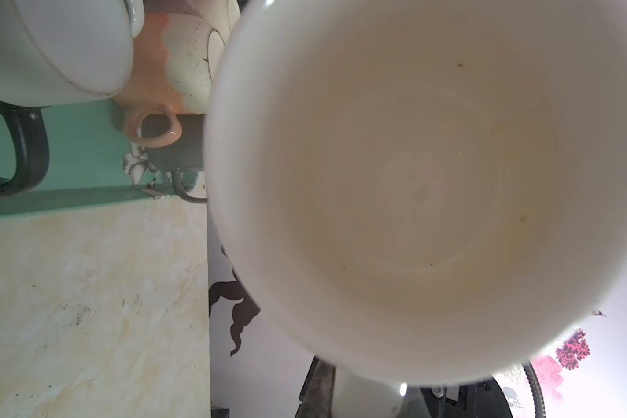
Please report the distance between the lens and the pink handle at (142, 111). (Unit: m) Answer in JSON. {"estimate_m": 0.287}
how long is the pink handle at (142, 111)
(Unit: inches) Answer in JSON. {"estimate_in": 2.1}
